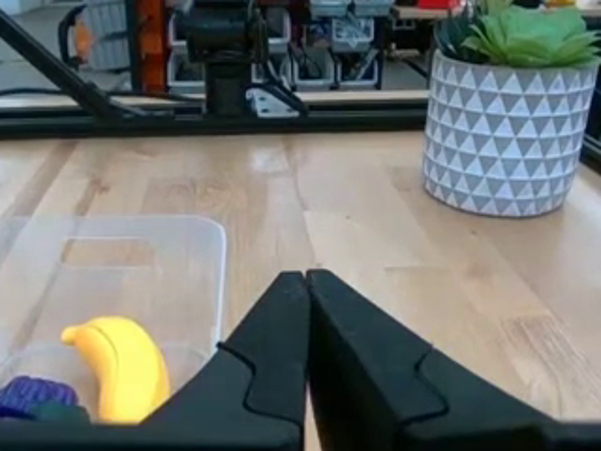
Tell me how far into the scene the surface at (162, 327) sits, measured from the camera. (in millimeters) 374 millimeters
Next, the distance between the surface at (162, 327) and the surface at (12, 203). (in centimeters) 24.1 centimeters
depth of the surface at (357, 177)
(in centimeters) 59.6 centimeters
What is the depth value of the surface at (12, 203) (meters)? 0.521 meters
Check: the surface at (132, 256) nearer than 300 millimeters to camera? no
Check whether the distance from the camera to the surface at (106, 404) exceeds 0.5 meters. no
